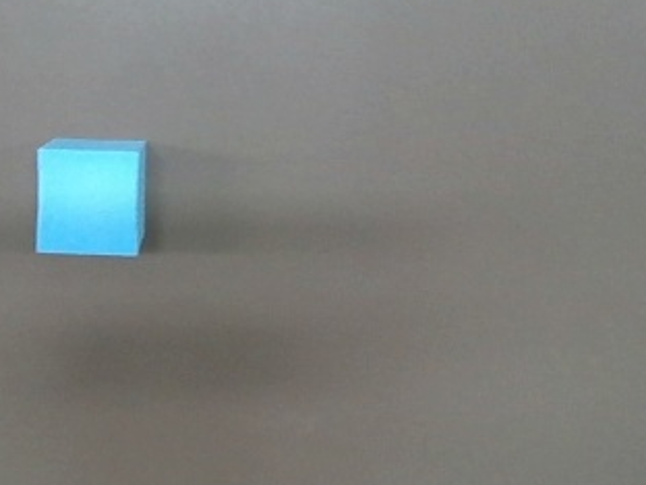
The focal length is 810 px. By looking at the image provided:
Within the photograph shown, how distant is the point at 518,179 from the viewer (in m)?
0.541

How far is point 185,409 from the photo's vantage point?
1.784 ft

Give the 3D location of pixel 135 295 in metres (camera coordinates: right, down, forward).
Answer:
(-0.124, 0.035, 0.520)

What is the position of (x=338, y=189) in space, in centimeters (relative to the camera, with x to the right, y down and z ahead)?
(0.9, -3.4, 52.4)

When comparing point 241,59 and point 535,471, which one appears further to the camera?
point 535,471

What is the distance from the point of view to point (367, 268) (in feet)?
1.771

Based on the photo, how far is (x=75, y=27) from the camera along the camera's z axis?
1.557 feet

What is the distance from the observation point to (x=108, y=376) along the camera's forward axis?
0.531 metres

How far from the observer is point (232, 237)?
0.521 m

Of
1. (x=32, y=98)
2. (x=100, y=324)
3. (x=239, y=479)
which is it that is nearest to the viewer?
(x=32, y=98)

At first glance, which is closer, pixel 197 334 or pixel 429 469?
pixel 197 334

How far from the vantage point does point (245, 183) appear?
1.687 feet

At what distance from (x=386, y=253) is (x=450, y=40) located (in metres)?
0.141

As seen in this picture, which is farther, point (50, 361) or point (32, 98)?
point (50, 361)

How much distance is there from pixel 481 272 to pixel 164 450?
0.246 meters

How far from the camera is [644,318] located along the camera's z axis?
0.577 metres

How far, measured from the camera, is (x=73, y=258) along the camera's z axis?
508mm

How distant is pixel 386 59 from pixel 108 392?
0.285 m

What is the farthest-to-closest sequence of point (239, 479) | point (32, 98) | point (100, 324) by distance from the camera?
point (239, 479) > point (100, 324) > point (32, 98)

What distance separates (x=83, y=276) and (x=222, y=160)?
0.119 meters

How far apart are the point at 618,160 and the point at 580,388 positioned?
15.7 centimetres

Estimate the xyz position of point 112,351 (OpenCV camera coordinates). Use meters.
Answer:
(-0.141, 0.073, 0.527)

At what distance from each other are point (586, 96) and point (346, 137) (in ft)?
0.507
